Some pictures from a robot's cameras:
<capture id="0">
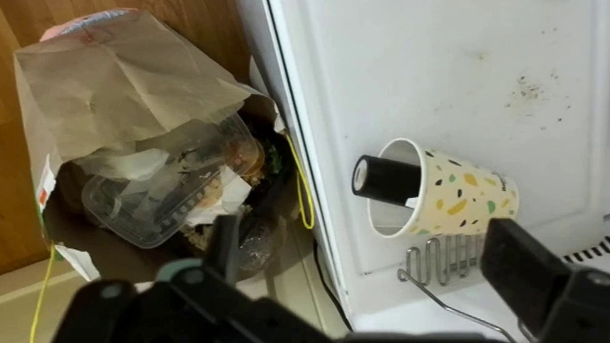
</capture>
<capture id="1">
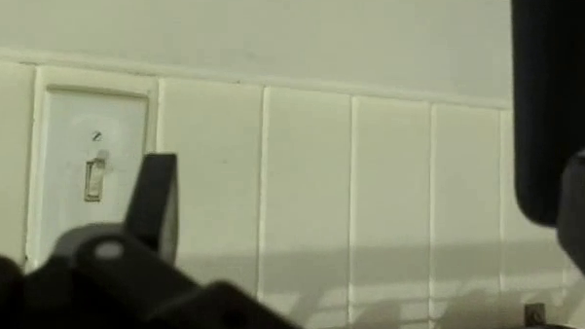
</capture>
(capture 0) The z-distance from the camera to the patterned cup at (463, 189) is 39cm.
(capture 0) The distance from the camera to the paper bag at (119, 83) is 56cm.
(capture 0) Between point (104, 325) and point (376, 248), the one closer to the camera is point (104, 325).
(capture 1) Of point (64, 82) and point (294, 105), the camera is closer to point (64, 82).
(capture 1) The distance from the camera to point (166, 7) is 47cm.
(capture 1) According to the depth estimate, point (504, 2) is 64cm from the camera.
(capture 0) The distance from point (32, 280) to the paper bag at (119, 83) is 122cm.
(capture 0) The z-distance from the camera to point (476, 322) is 49cm.
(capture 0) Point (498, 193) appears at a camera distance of 41cm.
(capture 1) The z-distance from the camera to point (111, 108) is 46cm.
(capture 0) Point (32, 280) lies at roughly 146cm from the camera.
